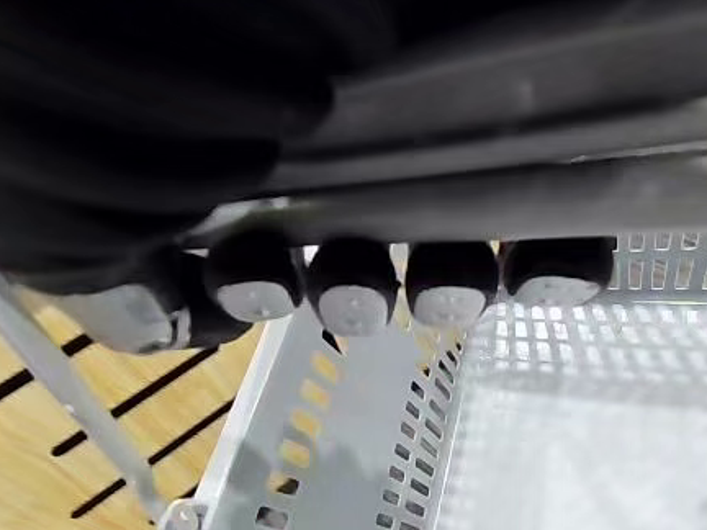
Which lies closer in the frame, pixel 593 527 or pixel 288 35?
pixel 288 35

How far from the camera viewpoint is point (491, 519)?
0.285 metres

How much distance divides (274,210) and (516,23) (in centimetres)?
4.2

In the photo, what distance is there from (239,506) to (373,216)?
132 millimetres

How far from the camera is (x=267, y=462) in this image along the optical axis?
174 millimetres

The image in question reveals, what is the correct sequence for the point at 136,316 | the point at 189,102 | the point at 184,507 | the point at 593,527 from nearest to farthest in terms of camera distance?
the point at 189,102
the point at 136,316
the point at 184,507
the point at 593,527

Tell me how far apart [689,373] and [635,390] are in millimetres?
31

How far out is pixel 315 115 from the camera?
65 mm

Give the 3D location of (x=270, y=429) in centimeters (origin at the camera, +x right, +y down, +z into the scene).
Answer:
(-3.1, 6.1, 17.6)

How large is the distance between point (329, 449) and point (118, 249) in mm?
169

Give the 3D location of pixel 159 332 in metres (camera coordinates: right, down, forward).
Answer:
(-0.035, 0.012, 0.087)

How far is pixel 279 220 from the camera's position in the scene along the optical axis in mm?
82

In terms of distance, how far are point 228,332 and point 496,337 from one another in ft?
0.952

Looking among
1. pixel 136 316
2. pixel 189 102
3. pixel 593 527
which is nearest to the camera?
pixel 189 102

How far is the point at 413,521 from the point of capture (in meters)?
0.279

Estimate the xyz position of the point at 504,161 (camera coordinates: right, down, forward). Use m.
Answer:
(0.020, -0.013, 0.067)

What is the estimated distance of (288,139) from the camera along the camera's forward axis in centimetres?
6.8

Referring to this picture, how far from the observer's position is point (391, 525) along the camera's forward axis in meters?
0.259

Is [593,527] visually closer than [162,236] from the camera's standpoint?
No

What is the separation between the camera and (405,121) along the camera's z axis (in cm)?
6.5

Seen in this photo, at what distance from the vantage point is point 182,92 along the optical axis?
0.178 feet

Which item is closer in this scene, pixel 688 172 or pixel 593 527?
pixel 688 172

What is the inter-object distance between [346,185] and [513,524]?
0.281m
